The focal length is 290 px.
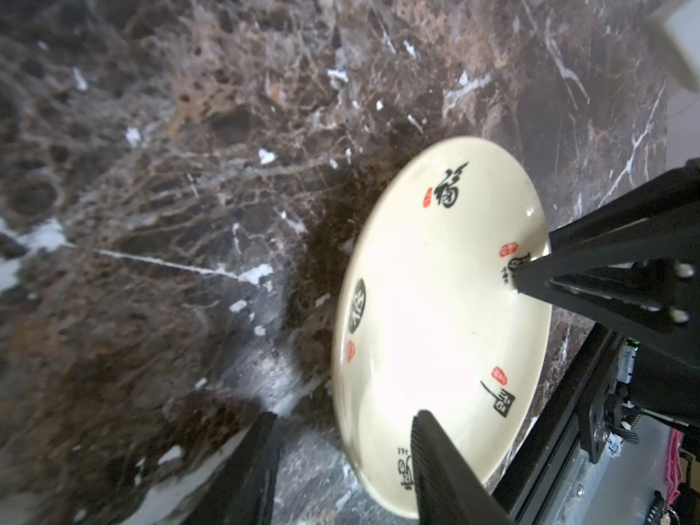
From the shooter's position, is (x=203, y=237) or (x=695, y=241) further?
(x=695, y=241)

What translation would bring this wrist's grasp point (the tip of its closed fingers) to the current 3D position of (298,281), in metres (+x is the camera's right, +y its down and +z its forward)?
(-0.015, -0.045, 0.006)

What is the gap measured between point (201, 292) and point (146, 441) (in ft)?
0.129

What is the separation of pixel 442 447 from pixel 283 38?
120 millimetres

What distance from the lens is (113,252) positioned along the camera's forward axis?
0.071 meters

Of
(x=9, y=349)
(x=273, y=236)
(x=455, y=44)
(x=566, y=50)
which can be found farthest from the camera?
(x=566, y=50)

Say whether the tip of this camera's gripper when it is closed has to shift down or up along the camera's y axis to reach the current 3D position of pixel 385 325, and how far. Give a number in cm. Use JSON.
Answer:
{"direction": "up", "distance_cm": 2.7}

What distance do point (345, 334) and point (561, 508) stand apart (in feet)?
1.009

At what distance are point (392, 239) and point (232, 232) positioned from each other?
6.0 cm

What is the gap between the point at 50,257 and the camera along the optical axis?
0.065 meters

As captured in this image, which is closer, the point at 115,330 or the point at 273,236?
the point at 115,330

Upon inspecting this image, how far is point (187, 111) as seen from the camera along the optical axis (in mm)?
78

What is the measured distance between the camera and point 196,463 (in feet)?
0.281

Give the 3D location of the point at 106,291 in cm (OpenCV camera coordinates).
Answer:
(-5.9, 0.7, 7.1)

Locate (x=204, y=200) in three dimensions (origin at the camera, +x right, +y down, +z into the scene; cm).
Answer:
(-4.1, -1.6, 8.2)

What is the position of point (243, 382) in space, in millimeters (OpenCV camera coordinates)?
(-33, 35, 92)

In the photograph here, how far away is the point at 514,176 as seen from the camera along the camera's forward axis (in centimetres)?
14.4

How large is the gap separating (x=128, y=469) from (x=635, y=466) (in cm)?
60.7

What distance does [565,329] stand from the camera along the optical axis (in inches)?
9.59

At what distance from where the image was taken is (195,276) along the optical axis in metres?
0.082

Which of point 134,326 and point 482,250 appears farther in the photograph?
point 482,250

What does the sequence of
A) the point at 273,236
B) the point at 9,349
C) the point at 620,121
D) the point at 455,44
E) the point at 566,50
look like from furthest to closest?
the point at 620,121 > the point at 566,50 > the point at 455,44 > the point at 273,236 > the point at 9,349

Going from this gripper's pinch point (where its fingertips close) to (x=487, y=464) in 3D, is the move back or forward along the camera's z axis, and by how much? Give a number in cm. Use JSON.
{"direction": "forward", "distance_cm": 5.2}

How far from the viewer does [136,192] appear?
2.87 inches

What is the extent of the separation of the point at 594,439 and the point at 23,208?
0.393 metres

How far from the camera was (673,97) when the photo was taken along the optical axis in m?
0.422

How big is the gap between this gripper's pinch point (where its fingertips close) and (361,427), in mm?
16
